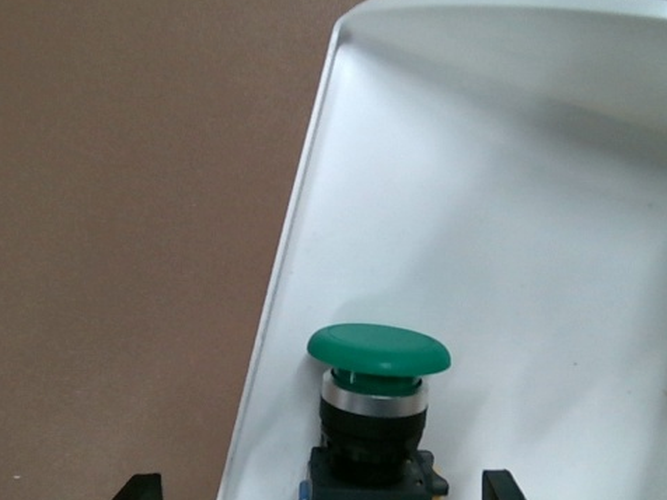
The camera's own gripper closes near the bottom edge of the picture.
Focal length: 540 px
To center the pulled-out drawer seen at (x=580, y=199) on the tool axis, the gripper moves 9 cm right and 9 cm up.
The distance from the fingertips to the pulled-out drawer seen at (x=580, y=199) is 13 cm.
